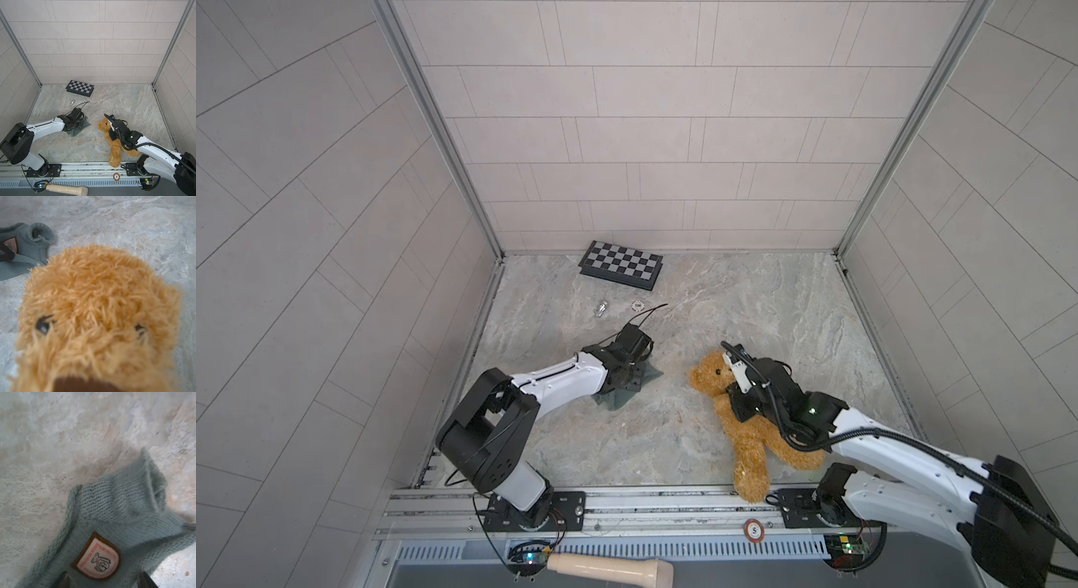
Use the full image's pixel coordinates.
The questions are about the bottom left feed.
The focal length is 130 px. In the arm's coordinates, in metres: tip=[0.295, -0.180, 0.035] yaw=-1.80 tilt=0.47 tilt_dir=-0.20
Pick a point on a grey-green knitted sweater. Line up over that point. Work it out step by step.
Grey-green knitted sweater: pixel (124, 511)
Going straight down, the gripper lands at: (102, 572)
Error right in the picture: about 0.016 m
Error up in the picture: about 0.046 m
Picture right, in the arm's axes = (cos(yaw), sin(yaw)) = (cos(-1.80), sin(-1.80)) = (-0.227, -0.974)
Picture up, in the arm's axes = (-sin(yaw), cos(yaw)) = (0.974, -0.227)
Move = error right * picture right + error up * picture up = 0.016 * (-0.227, -0.974) + 0.046 * (0.974, -0.227) = (0.041, -0.026) m
New position = tip + move = (0.295, -0.180) + (0.041, -0.026) = (0.336, -0.206) m
Length of the move = sqrt(0.041^2 + (-0.026)^2) = 0.049 m
Lined up to begin with (within 0.02 m)? 0.049 >= 0.02, so no
